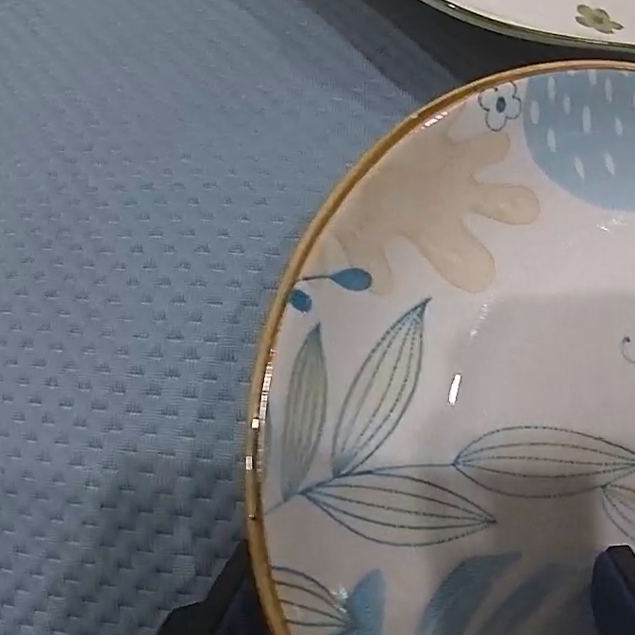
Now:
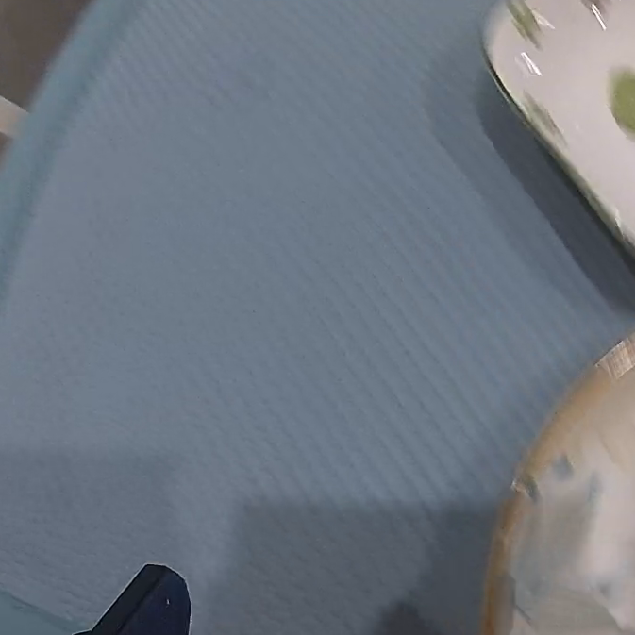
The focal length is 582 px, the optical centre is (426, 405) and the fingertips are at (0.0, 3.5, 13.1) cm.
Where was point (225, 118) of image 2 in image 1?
out of view
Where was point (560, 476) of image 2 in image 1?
[355, 295]
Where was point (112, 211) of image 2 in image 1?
out of view
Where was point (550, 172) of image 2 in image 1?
out of view
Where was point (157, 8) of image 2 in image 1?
out of view
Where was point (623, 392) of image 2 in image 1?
[437, 177]
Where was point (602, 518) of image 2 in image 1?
[441, 360]
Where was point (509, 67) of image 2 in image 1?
out of view
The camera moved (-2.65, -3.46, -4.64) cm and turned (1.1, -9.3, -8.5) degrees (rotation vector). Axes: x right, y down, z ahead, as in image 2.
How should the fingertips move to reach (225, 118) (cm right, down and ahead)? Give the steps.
Same point in image 1: out of view, so can't triangulate
Depth ≈ 17.6 cm
Right of the camera ≈ -7.0 cm
Down from the camera ≈ -10.0 cm
Offset = (right, down, depth) - fingertips = (-7.0, -10.0, 17.6) - (0.0, 3.5, 13.1) = (-7.0, -13.5, 4.5) cm
Between the fingers? no
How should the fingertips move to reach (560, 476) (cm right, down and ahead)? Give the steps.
Same point in image 1: (355, 295)
Lens distortion: small
Without the rotation = (355, 295) rotated by (-1.1, 9.3, 8.5) degrees = (466, 305)
Disparity in y = 305 - 476 = -171 px
Pixels from centre = 305 - 405 = -100 px
Depth = (focal length * move down - pixels from centre * move ahead) / disparity = (582 * (-3.46) - (-100) * (-4.64)) / (-171) = (-2013.72 - 464) / (-171) = -2477.72 / (-171) = 14.5 cm
Right of the camera = (x - centre x) * depth / focal length = (560 - 426) * 14.5 / 582 = 3.3 cm
Down from the camera = (y - centre y) * depth / focal length = (476 - 405) * 14.5 / 582 = 1.8 cm
Offset = (right, down, depth) - fingertips = (3.3, 1.8, 14.5) - (0.0, 3.5, 13.1) = (3.3, -1.7, 1.4) cm
Between the fingers? no
